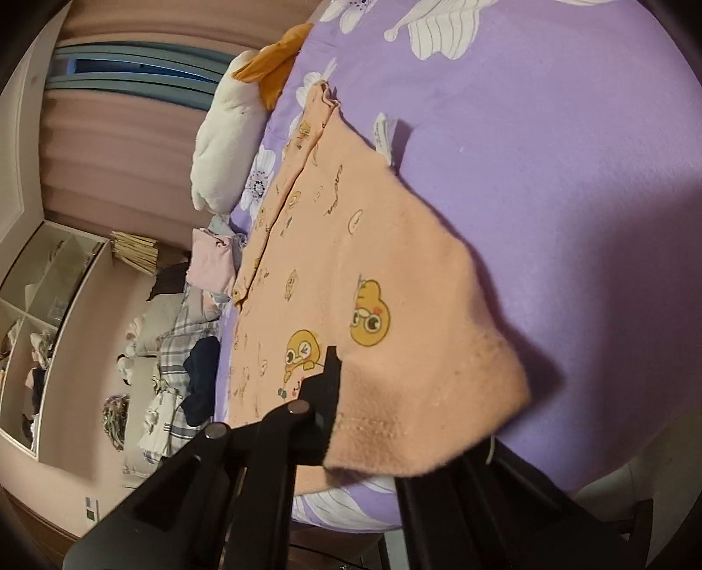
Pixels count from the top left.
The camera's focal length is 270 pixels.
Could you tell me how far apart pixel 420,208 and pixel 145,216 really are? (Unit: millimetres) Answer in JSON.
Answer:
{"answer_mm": 2007}
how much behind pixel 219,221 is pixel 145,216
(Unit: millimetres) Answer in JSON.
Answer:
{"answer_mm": 626}
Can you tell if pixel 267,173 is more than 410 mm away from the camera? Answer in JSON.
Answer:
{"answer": true}
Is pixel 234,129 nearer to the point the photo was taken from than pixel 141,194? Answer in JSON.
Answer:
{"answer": true}
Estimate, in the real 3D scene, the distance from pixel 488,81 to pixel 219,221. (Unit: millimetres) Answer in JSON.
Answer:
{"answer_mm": 871}
